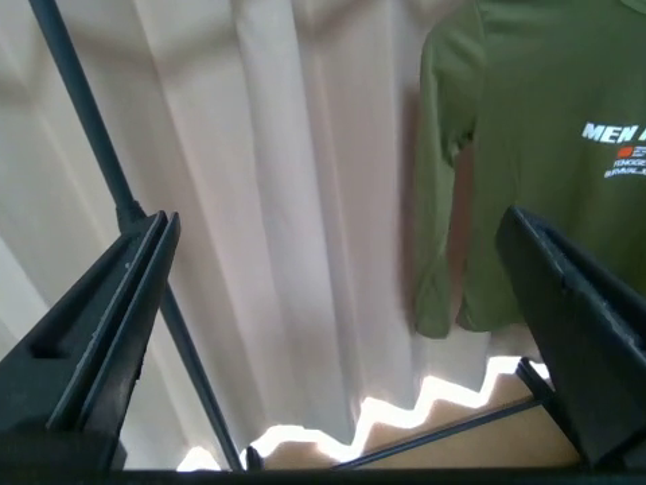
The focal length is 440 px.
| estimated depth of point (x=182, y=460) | 1061 millimetres |
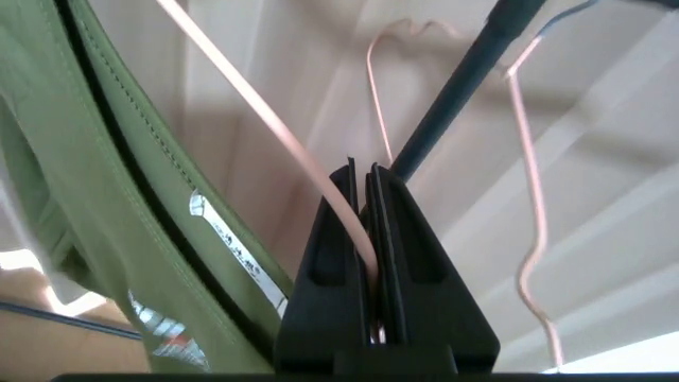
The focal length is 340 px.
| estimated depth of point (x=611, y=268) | 653 millimetres |
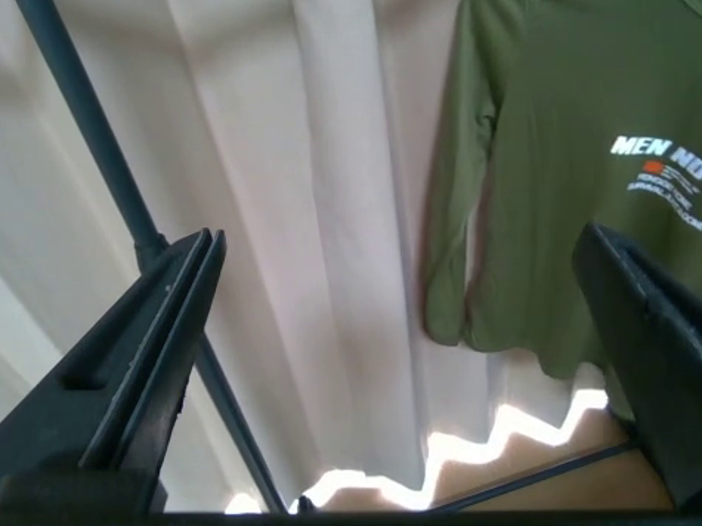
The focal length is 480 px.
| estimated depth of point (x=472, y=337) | 744 millimetres |
